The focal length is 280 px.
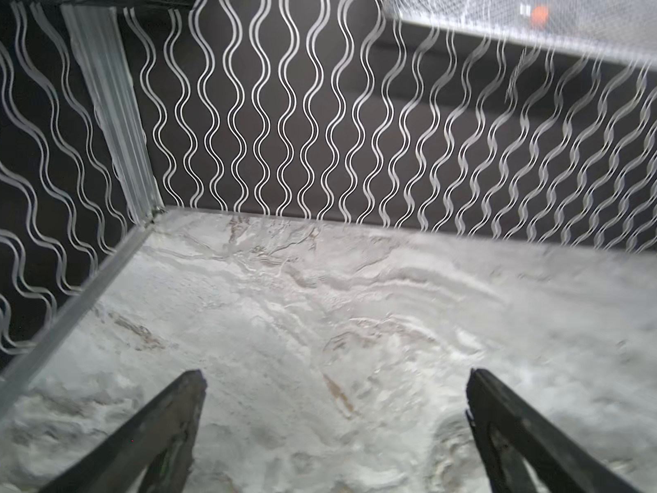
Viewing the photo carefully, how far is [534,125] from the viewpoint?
0.466m

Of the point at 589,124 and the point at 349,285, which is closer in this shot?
the point at 349,285

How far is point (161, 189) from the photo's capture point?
0.519m

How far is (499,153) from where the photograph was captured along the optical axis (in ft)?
1.614

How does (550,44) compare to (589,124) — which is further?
(589,124)

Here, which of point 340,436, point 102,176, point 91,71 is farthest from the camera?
point 102,176

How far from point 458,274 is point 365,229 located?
0.581 feet

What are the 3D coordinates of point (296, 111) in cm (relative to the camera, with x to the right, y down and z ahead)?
(-5.2, -21.1, 44.8)

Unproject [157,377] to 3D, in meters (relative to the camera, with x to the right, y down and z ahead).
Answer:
(-0.168, 0.120, 0.286)

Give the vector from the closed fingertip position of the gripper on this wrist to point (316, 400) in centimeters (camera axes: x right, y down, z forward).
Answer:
(-1.3, 9.7, 18.8)

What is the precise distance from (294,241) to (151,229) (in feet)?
0.768

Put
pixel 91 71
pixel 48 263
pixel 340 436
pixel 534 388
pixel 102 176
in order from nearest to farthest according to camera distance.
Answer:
pixel 340 436, pixel 534 388, pixel 48 263, pixel 91 71, pixel 102 176

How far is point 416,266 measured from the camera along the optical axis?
0.457 m

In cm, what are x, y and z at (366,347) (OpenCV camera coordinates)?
(4.6, 11.1, 33.5)

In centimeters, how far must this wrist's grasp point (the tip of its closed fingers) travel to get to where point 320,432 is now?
20.3

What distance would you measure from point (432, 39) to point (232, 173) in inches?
15.31

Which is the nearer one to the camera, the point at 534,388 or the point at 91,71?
the point at 534,388

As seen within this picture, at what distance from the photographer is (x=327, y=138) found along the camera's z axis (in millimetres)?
474

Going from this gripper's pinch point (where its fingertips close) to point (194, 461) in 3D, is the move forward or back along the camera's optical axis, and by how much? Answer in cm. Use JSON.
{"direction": "forward", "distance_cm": 14.3}

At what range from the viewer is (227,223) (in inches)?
19.00

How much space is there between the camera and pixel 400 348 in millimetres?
338

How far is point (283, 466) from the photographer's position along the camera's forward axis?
244mm

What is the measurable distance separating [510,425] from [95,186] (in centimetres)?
53.6

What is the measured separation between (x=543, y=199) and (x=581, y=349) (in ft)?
0.985

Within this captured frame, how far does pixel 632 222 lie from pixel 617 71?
0.325m

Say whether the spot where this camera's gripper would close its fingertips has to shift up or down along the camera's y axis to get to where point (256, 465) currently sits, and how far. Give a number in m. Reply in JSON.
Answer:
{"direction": "down", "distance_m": 0.124}

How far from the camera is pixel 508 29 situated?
10.79 inches
